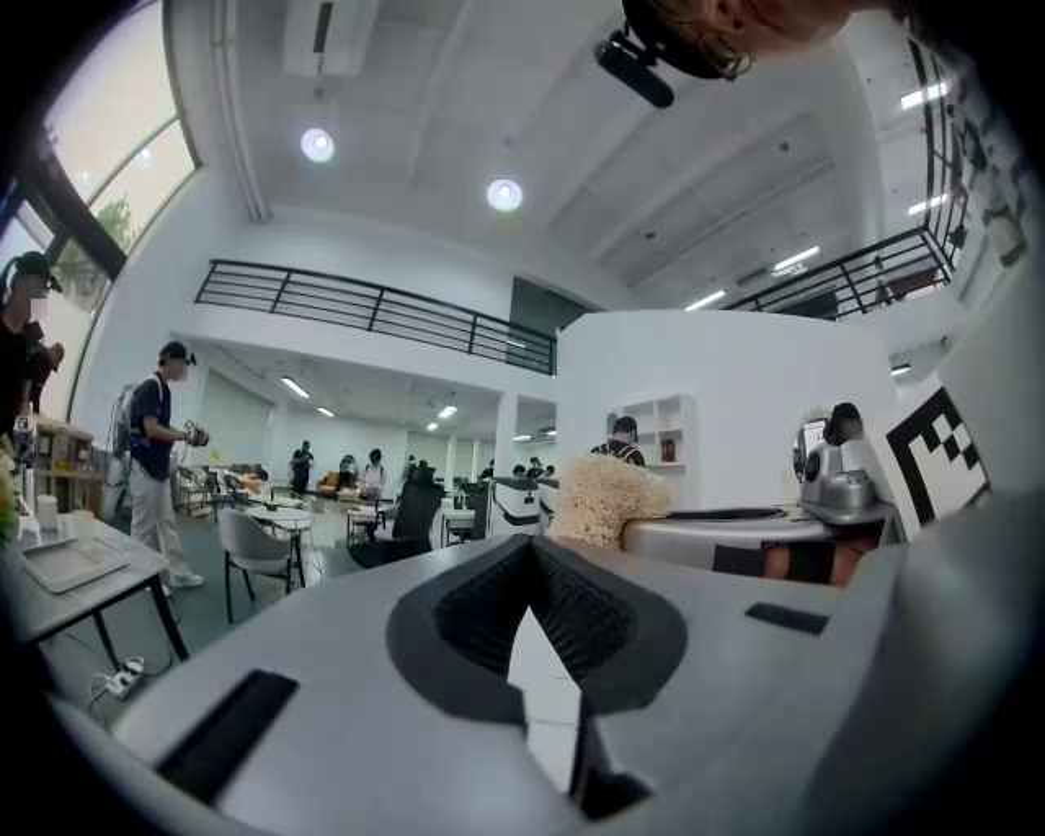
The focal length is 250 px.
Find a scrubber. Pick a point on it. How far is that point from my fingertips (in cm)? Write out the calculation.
Where the fingertips would meet: pixel (542, 527), depth ≈ 11.0 cm
Scrubber: pixel (613, 498), depth ≈ 13.4 cm
Ahead = object depth - fingertip depth = 13.4 - 11.0 = 2.4 cm
Right of the fingertips ≈ 4.2 cm
Down from the fingertips ≈ -0.4 cm
Distance = √(ahead² + right² + down²) = √(2.4² + 4.2² + (-0.4)²) = 4.9 cm
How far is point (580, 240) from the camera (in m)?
4.562
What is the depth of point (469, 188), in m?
3.159
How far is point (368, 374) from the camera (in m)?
3.314
